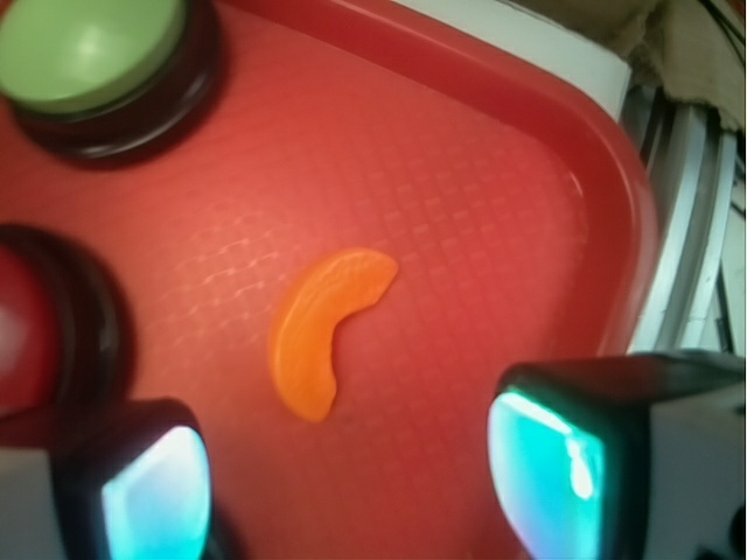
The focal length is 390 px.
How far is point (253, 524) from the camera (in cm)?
12.9
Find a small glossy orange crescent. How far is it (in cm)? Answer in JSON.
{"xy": [327, 329], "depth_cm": 12.7}
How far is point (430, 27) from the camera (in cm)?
14.1
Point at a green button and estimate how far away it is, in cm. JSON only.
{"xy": [89, 51], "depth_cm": 11.4}
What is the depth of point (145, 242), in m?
0.138
